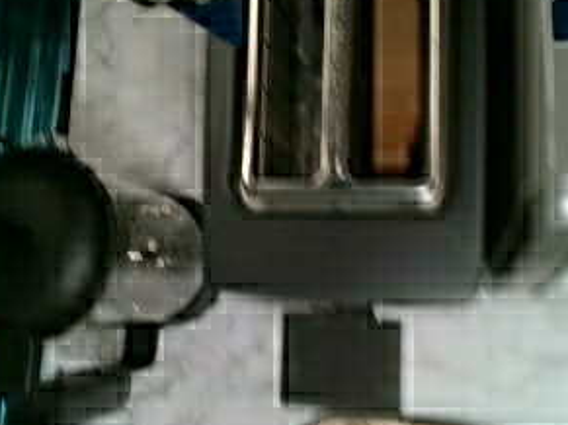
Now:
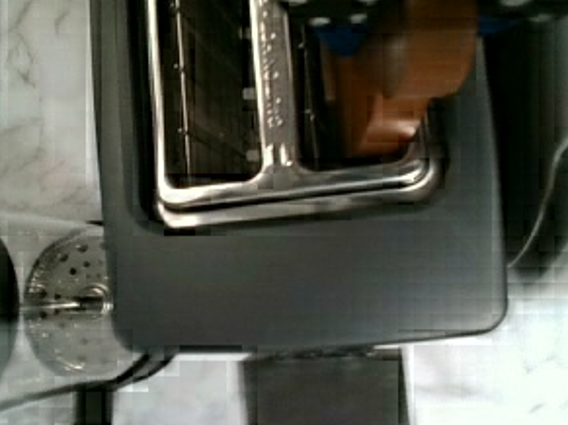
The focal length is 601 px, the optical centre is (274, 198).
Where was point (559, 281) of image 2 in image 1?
[521, 281]
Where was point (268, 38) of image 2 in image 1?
[335, 80]
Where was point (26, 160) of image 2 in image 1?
[100, 132]
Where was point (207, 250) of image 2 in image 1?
[274, 226]
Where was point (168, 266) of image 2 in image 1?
[245, 234]
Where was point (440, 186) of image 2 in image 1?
[444, 205]
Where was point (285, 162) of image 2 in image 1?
[337, 172]
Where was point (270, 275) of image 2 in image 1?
[317, 249]
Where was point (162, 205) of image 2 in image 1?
[244, 190]
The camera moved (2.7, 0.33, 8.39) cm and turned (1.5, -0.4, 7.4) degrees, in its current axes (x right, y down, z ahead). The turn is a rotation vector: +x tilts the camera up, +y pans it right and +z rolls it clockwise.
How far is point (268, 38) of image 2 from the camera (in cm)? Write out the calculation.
Match in image 1: (335, 80)
Lens distortion: small
Corrected for the turn = (335, 80) rotated by (-1.5, 0.4, -7.4) degrees = (324, 89)
Disparity in x = 324 - 268 = 56 px
Pixels from centre = 324 - 274 = 50 px
Depth = (focal length * move right - pixels from centre * move ahead) / disparity = (601 * 2.7 - 50 * 8.39) / 56 = (1622.7 - 419.5) / 56 = 1203.2 / 56 = 21.5 cm
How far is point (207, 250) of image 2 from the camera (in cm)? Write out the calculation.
Match in image 1: (274, 226)
Lens distortion: small
Corrected for the turn = (274, 226) rotated by (-1.5, 0.4, -7.4) degrees = (283, 241)
Disparity in x = 283 - 207 = 76 px
Pixels from centre = 283 - 274 = 9 px
Depth = (focal length * move right - pixels from centre * move ahead) / disparity = (601 * 2.7 - 9 * 8.39) / 76 = (1622.7 - 75.51) / 76 = 1547.19 / 76 = 20.4 cm
